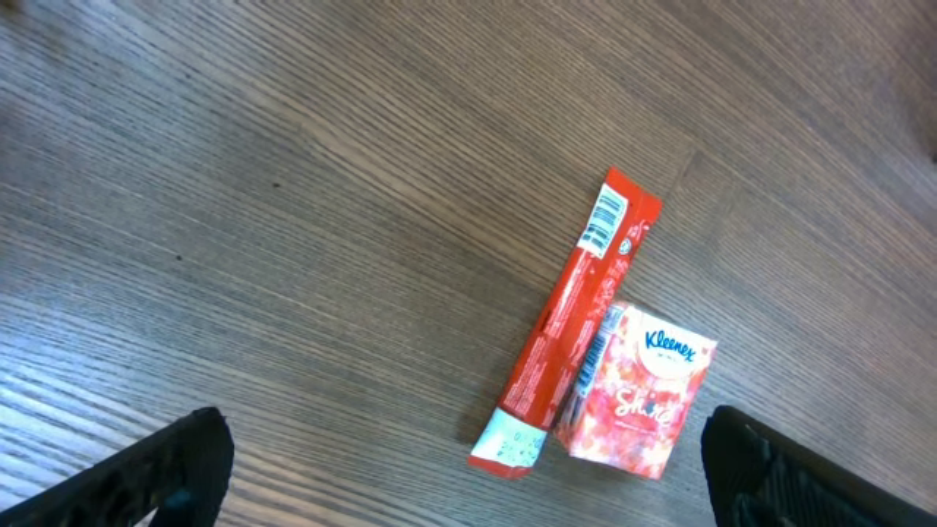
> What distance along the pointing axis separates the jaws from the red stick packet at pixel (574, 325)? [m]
0.117 m
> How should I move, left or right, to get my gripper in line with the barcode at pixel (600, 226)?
right
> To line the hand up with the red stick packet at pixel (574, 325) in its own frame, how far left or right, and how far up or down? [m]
right: 0.049 m, down: 0.052 m
